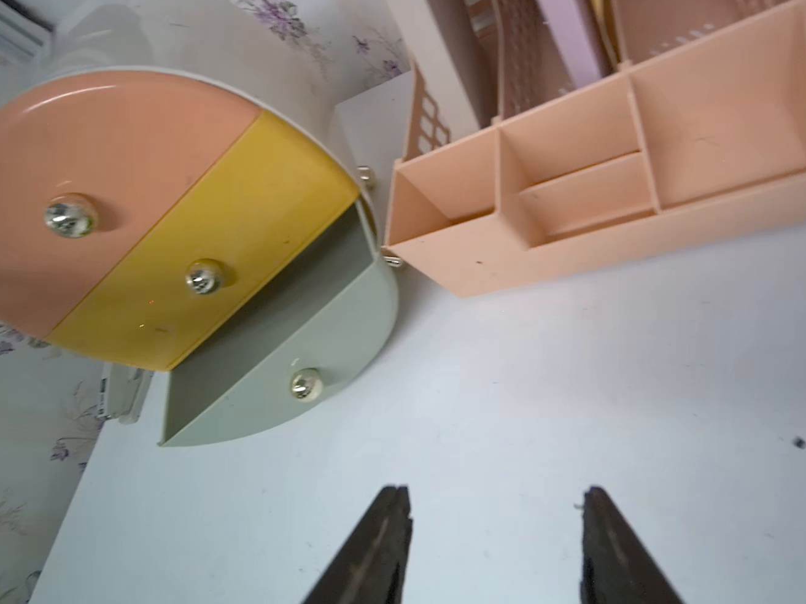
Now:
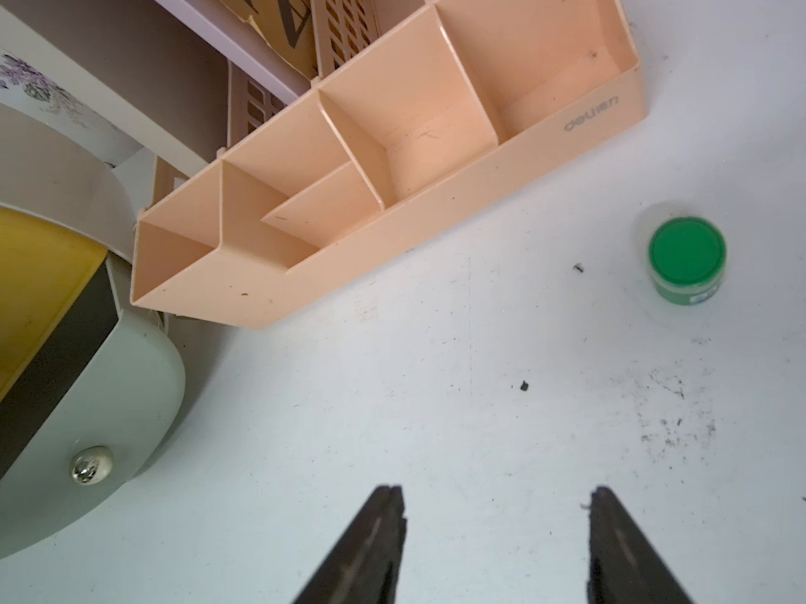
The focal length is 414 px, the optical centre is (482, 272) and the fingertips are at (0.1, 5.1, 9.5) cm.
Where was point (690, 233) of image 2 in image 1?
out of view
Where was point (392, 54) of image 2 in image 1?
[722, 49]
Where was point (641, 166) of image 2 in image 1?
out of view
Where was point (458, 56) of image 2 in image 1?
out of view
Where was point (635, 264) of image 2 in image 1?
out of view
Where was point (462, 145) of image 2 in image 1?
[757, 159]
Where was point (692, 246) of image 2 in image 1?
out of view
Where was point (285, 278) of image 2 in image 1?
[522, 256]
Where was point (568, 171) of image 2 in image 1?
out of view
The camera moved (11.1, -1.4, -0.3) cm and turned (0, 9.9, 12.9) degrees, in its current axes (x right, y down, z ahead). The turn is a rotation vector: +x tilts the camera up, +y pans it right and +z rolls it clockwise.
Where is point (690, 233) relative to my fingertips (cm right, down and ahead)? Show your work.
Same point in image 1: out of view, so can't triangulate
Depth by eye ≈ 18.7 cm
Right of the camera ≈ 9.4 cm
Down from the camera ≈ -1.6 cm
Offset = (right, down, depth) - fingertips = (9.4, -1.6, 18.7) - (0.1, 5.1, 9.5) = (9.3, -6.7, 9.2) cm
Between the fingers? no
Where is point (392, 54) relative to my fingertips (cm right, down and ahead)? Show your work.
Same point in image 1: (722, 49)
Lens distortion: small
Corrected for the turn = (722, 49) rotated by (0, -9.9, -12.9) degrees = (585, 27)
Parallax in x = 585 - 392 = 193 px
Pixels from centre = 585 - 482 = 103 px
Depth = (focal length × move right - pixels from centre × move ahead) / parallax = (414 × 11.1 - 103 × (-0.3)) / 193 = (4595.4 - (-30.9)) / 193 = 4626.3 / 193 = 24.0 cm
Right of the camera ≈ -5.3 cm
Down from the camera ≈ -11.8 cm
Offset = (right, down, depth) - fingertips = (-5.3, -11.8, 24.0) - (0.1, 5.1, 9.5) = (-5.4, -16.9, 14.5) cm
Between the fingers? no
